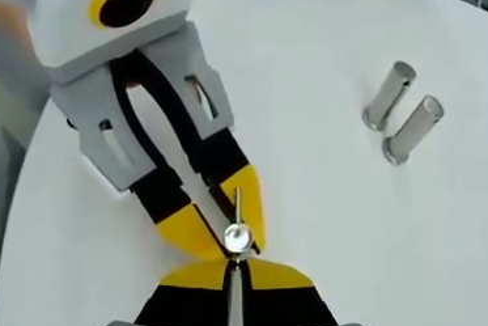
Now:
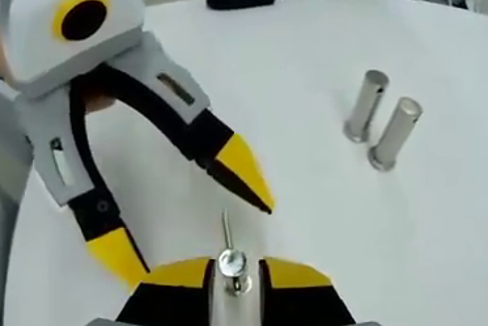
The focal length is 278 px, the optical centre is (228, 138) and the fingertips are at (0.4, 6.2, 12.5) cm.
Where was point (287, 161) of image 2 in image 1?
[301, 141]
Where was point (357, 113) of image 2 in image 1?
[379, 101]
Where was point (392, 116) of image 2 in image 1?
[414, 111]
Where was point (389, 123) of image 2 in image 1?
[409, 118]
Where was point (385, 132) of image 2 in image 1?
[403, 126]
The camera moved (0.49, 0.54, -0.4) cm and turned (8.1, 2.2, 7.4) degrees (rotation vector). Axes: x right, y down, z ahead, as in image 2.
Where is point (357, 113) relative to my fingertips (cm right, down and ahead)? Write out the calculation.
In image 1: (379, 101)
Lens distortion: too large to triangulate
Estimated depth ≈ 20.9 cm
Right of the camera ≈ 10.6 cm
Down from the camera ≈ -2.0 cm
Offset = (right, down, depth) − fingertips = (10.6, -2.0, 20.9) − (0.4, 6.2, 12.5) = (10.2, -8.2, 8.4) cm
Would closing now pinch that exact spot? no
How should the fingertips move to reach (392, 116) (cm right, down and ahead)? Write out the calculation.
In image 1: (414, 111)
Lens distortion: too large to triangulate
Estimated depth ≈ 17.7 cm
Right of the camera ≈ 12.0 cm
Down from the camera ≈ -1.6 cm
Offset = (right, down, depth) − fingertips = (12.0, -1.6, 17.7) − (0.4, 6.2, 12.5) = (11.6, -7.8, 5.2) cm
Would closing now pinch that exact spot? no
